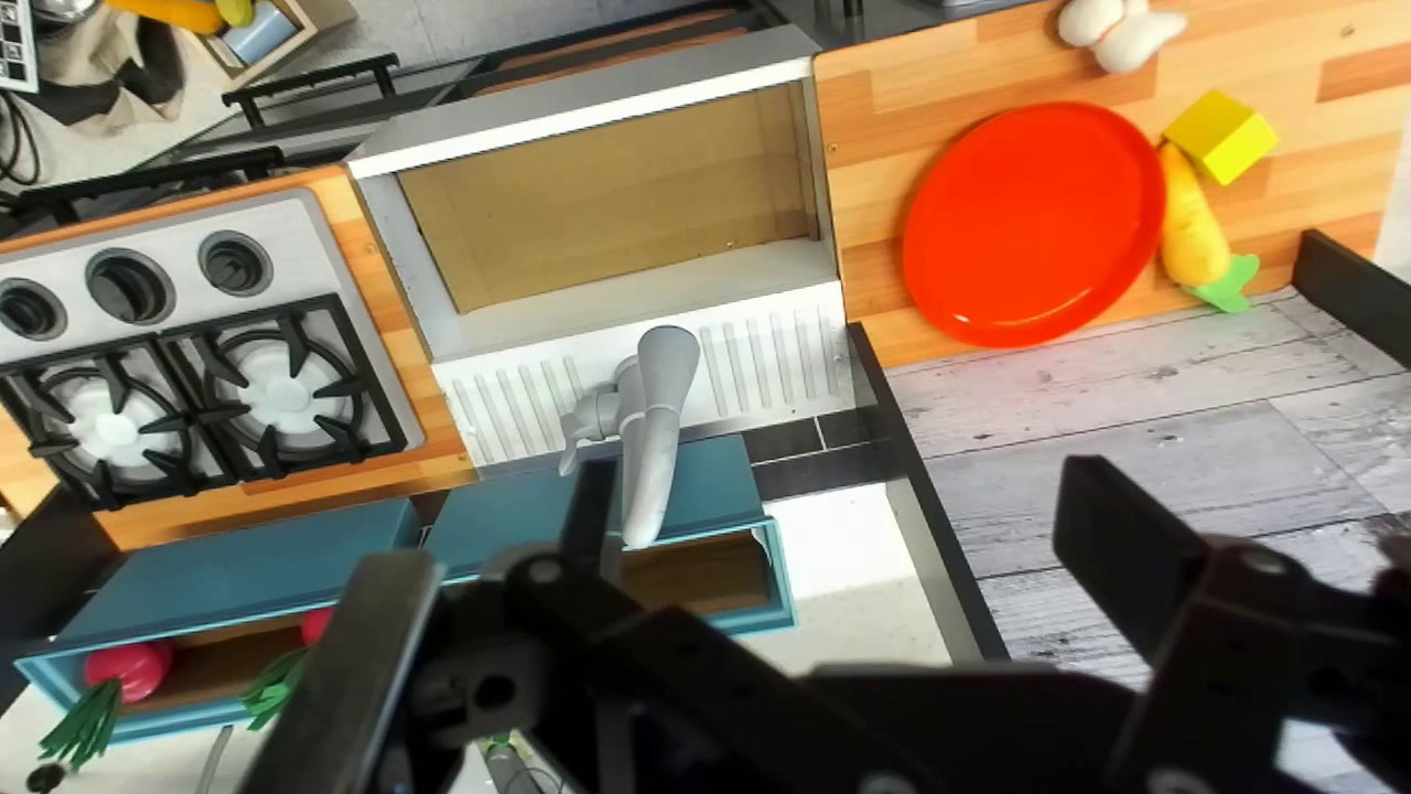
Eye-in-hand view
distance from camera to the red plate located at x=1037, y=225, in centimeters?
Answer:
58.9 centimeters
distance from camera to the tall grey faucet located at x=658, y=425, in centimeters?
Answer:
59.6 centimeters
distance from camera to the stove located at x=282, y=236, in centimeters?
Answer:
61.4 centimeters
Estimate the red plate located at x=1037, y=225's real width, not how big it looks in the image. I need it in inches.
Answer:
7.3 inches
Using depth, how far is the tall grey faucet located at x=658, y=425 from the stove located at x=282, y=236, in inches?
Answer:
12.6 inches
